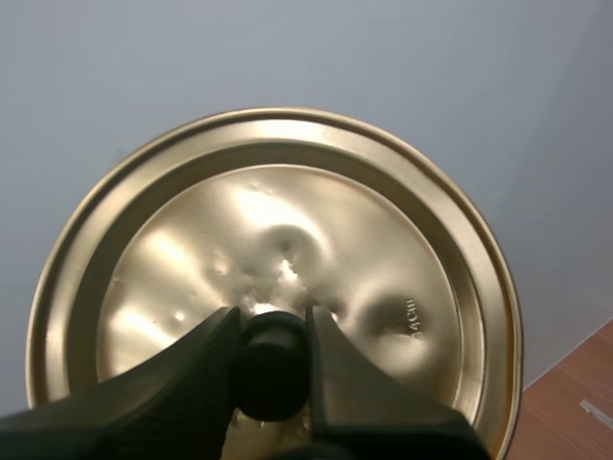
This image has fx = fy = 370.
From the look of it, the spot at column 546, row 355 is 56.1 centimetres from the camera.
In this image, the depth of the spot at column 544, row 266 is roughly 48.6 centimetres.
The 3D distance between the spot at column 541, row 170 and the spot at column 554, row 413 comes to 35.5 centimetres.
When the spot at column 26, row 106 and the spot at column 554, row 413 are compared by distance to the camera, the closer is the spot at column 26, row 106.
The spot at column 558, row 248 has a depth from the camera of 48.5 centimetres.
Of the pair the spot at column 263, row 57 and the spot at column 541, row 170, the one farther out is the spot at column 541, row 170.
